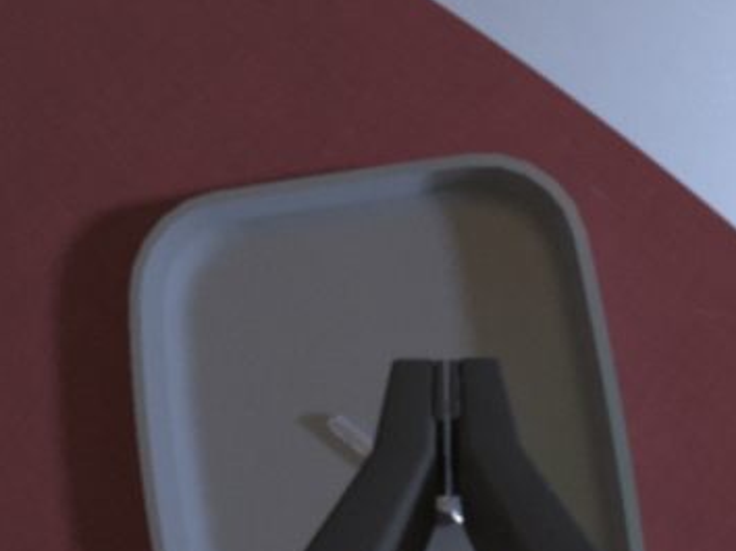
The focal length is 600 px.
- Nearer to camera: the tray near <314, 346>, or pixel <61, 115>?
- It looks like the tray near <314, 346> is nearer.
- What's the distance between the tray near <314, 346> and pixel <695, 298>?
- I'd say 6.8 inches.
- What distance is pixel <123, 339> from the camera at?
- Approximately 10.7 inches.
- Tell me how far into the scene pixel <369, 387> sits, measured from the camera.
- 9.9 inches from the camera.
